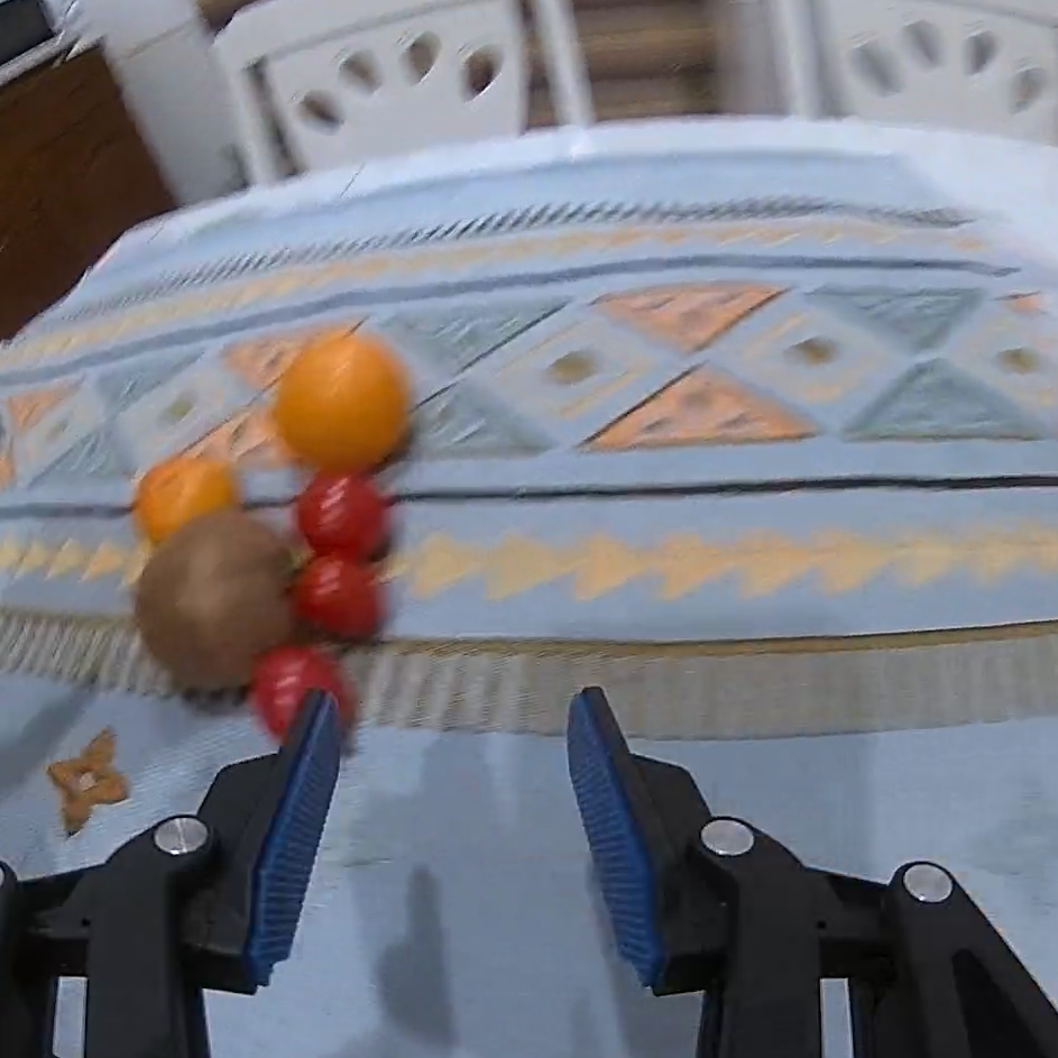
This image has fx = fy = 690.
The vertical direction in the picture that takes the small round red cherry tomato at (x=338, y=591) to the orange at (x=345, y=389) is up.
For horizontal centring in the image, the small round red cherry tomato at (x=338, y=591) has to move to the right.
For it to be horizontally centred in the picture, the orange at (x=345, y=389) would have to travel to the right.
